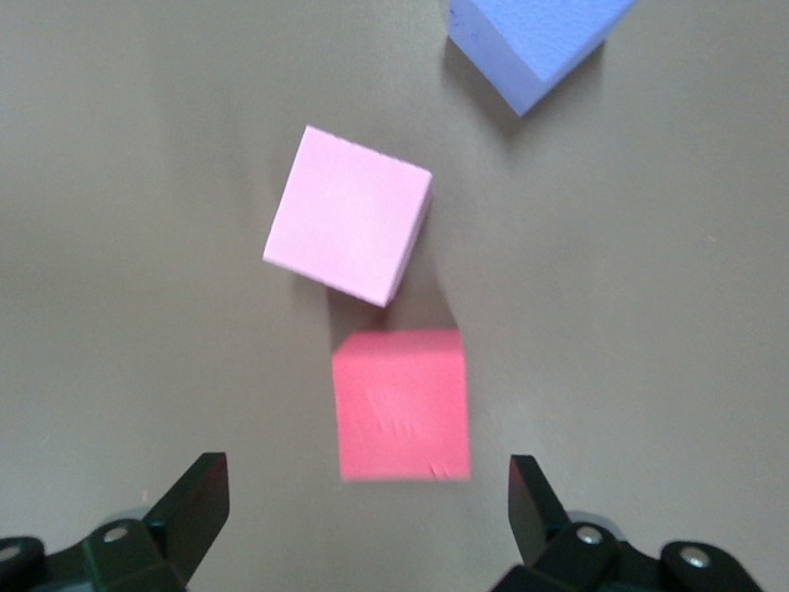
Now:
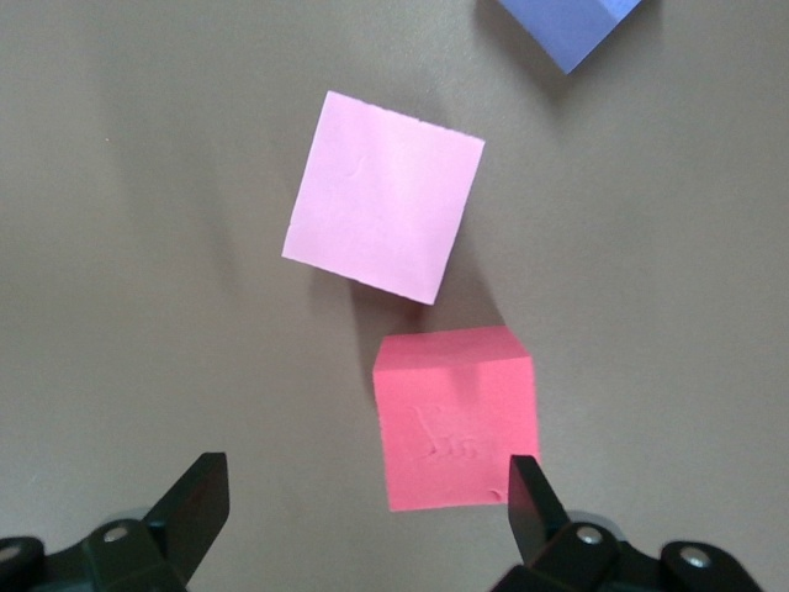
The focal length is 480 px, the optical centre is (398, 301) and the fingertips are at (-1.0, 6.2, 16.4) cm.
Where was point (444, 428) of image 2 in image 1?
[390, 411]
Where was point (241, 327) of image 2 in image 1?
[232, 318]
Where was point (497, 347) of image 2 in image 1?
[441, 344]
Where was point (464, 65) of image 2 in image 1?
[432, 104]
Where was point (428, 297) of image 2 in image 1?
[380, 298]
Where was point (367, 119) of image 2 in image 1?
[338, 150]
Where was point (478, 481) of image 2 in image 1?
[417, 458]
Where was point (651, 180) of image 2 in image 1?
[590, 210]
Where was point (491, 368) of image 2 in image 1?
[429, 360]
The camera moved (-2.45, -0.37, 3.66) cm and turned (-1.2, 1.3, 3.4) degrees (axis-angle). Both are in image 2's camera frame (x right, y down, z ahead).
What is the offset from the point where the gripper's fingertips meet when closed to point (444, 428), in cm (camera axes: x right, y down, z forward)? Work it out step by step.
Match in image 1: (390, 411)
Lens distortion: small
With the camera's turn undone = (390, 411) rotated by (1.2, -1.3, -3.4) degrees = (385, 401)
Disparity in x = 385 - 444 = -59 px
Pixels from centre = 385 - 398 = -13 px
Depth = (focal length * move right - pixels from centre * move ahead) / disparity = (480 * (-2.45) - (-13) * 3.66) / (-59) = (-1176 - (-47.58)) / (-59) = -1128.42 / (-59) = 19.1 cm
Right of the camera = (x - centre x) * depth / focal length = (444 - 398) * 19.1 / 480 = 1.8 cm
Down from the camera = (y - centre y) * depth / focal length = (428 - 301) * 19.1 / 480 = 5.1 cm
From the fingertips = (right, down, depth) - fingertips = (1.8, 5.1, 19.1) - (-1.0, 6.2, 16.4) = (2.8, -1.1, 2.7) cm
Between the fingers? no
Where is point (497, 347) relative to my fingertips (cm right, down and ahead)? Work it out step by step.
Match in image 1: (441, 344)
Lens distortion: small
With the camera's turn undone = (441, 344) rotated by (1.2, -1.3, -3.4) degrees = (432, 332)
Disparity in x = 432 - 497 = -65 px
Pixels from centre = 432 - 398 = 34 px
Depth = (focal length * move right - pixels from centre * move ahead) / disparity = (480 * (-2.45) - 34 * 3.66) / (-65) = (-1176 - 124.44) / (-65) = -1300.44 / (-65) = 20.0 cm
Right of the camera = (x - centre x) * depth / focal length = (497 - 398) * 20.0 / 480 = 4.1 cm
Down from the camera = (y - centre y) * depth / focal length = (347 - 301) * 20.0 / 480 = 1.9 cm
From the fingertips = (right, down, depth) - fingertips = (4.1, 1.9, 20.0) - (-1.0, 6.2, 16.4) = (5.1, -4.3, 3.6) cm
Between the fingers? no
